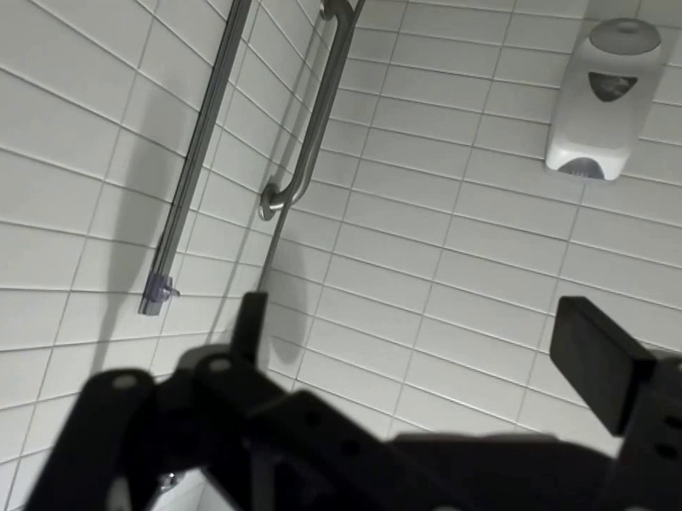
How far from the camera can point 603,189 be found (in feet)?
3.316

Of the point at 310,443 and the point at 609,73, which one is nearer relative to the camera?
the point at 310,443

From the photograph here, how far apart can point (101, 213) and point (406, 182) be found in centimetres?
63.4

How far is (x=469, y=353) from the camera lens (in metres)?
1.043

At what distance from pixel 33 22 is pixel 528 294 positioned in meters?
0.900

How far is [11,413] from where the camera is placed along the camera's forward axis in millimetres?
614

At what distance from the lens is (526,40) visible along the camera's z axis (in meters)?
1.068

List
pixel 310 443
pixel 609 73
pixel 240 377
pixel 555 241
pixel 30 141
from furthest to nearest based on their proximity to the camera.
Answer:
pixel 555 241 > pixel 609 73 > pixel 30 141 > pixel 240 377 > pixel 310 443

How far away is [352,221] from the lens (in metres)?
1.119

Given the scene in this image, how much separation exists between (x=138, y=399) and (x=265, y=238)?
102.2cm

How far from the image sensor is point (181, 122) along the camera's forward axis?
2.470 feet

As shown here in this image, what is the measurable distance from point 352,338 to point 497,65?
63.5 cm

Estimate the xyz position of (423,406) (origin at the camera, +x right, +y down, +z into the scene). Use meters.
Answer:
(0.165, 0.304, 1.057)

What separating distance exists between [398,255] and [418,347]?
0.192 metres

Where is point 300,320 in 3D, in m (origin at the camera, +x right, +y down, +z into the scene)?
(-0.088, 0.141, 1.130)

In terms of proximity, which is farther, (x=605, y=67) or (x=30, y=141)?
(x=605, y=67)

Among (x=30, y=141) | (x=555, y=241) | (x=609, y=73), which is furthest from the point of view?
(x=555, y=241)

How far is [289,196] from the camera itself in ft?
3.430

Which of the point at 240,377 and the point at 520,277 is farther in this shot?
the point at 520,277

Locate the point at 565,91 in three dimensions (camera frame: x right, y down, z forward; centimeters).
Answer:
(40.9, -30.1, 97.6)

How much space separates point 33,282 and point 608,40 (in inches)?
38.75

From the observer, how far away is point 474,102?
3.548ft

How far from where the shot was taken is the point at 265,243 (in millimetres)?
1117
